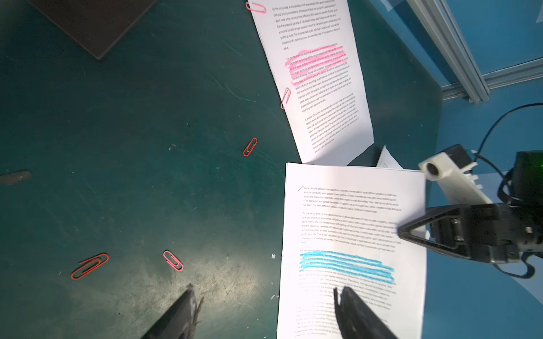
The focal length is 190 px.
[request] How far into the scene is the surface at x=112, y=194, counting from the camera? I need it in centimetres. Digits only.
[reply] 17.5
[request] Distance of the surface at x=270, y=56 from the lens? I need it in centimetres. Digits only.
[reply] 25.3
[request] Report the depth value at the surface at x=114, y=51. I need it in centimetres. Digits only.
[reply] 16.8
